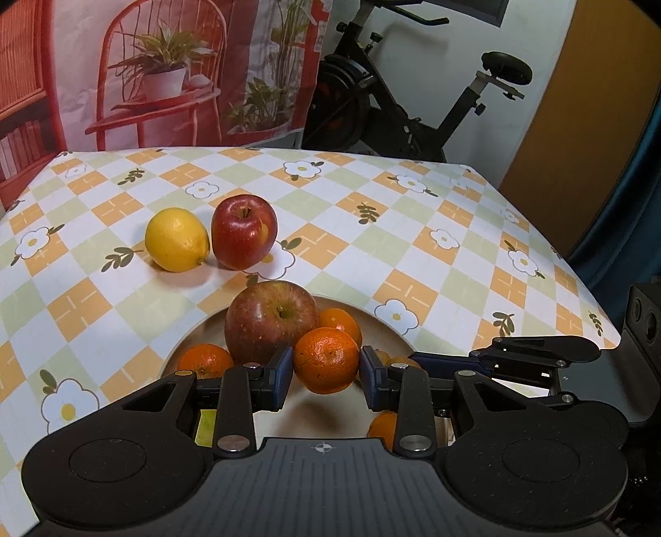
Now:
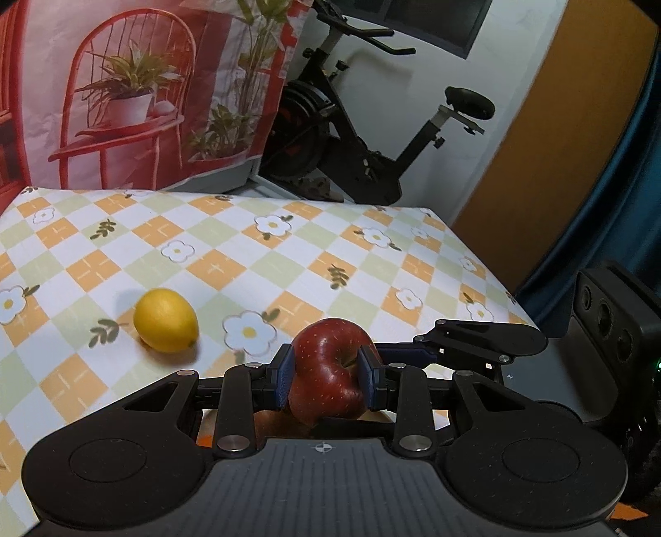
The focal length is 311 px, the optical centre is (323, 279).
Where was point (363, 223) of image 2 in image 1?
[398, 171]
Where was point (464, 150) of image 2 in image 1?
[506, 120]
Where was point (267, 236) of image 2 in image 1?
[295, 177]
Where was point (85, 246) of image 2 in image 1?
[112, 190]
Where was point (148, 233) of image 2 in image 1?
[174, 176]
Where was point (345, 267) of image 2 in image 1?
[376, 205]
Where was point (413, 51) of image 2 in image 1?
[446, 20]
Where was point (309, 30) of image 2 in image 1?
[340, 5]
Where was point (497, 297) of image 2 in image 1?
[541, 249]
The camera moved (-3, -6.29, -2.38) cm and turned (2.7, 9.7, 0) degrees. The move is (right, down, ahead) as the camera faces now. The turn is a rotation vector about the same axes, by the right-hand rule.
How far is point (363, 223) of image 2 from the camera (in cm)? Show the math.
Same point in image 1: (398, 171)
Lens distortion: too large to triangulate
Depth ~ 55.8 cm
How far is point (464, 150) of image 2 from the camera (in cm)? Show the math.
Same point in image 1: (506, 120)
Lens distortion: too large to triangulate
Depth ~ 127.4 cm
